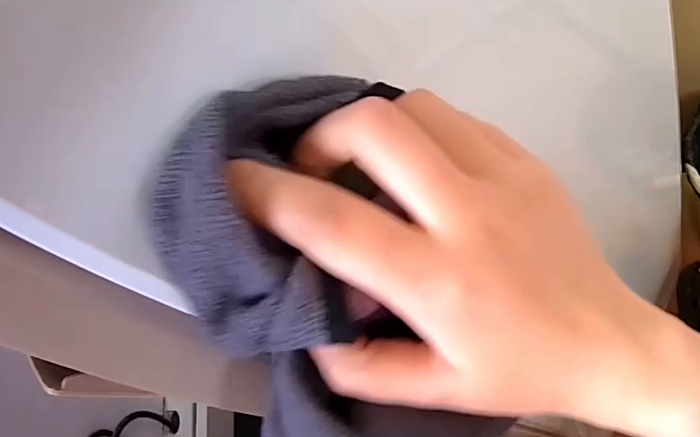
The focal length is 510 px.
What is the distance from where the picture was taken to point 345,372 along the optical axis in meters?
0.144

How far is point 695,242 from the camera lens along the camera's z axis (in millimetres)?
910

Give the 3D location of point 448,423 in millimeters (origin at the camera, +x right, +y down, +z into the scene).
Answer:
(31, 68, 157)

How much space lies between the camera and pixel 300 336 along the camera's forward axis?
0.126 meters

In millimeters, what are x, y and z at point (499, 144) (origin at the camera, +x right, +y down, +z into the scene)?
(44, -23, 149)

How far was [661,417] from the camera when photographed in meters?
0.138

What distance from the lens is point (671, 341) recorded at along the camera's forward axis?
0.140 m

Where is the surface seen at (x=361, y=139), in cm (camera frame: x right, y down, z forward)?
(0.2, -2.0, 13.0)

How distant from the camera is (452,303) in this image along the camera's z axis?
0.406 feet

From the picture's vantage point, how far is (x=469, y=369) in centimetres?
13.3

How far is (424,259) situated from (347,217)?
0.87 inches

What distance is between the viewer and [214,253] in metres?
0.119

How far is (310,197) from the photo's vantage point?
0.128 meters
